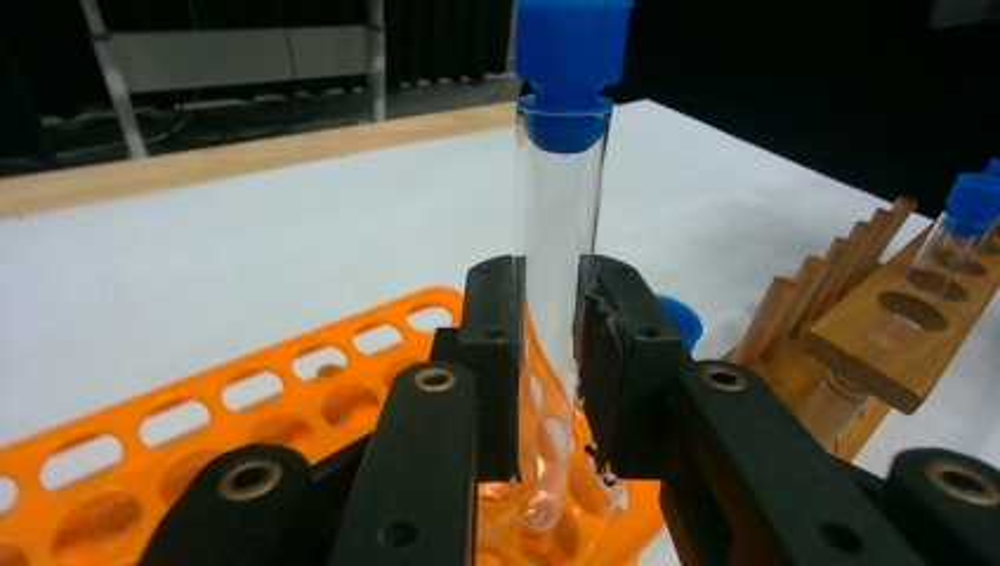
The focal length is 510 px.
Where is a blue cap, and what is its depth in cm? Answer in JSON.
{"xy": [972, 196], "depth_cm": 17.9}
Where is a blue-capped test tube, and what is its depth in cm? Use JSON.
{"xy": [571, 29], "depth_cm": 5.8}
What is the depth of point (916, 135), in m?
0.77
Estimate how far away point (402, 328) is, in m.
0.19
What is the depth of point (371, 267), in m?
0.30
